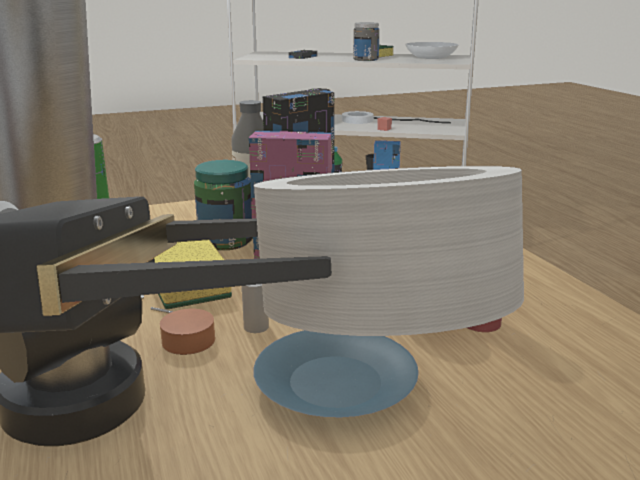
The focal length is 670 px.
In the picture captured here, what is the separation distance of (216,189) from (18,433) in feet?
1.313

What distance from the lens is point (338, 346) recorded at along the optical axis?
624mm

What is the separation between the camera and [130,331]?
0.539m

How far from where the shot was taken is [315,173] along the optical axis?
0.773m

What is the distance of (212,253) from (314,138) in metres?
0.175

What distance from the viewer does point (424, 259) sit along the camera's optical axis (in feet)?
0.694

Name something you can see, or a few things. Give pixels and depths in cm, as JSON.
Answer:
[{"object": "plate", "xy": [335, 373], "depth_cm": 59.2}]

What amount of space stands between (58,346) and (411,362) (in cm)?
28.8

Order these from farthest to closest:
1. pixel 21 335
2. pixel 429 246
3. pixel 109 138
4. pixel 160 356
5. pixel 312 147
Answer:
pixel 109 138 > pixel 312 147 > pixel 160 356 > pixel 21 335 > pixel 429 246

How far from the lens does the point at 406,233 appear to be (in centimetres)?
21.0

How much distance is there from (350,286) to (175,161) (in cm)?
369.2

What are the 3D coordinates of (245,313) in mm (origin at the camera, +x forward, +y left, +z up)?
(663, 74, -73)

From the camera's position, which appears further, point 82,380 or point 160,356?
point 160,356

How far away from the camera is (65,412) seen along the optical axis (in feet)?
1.623

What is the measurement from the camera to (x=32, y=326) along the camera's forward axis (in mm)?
224

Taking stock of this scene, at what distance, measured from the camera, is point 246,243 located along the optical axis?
874 millimetres

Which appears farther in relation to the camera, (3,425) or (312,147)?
(312,147)

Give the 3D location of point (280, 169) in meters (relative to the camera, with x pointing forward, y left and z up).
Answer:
(0.778, 0.046, 0.082)
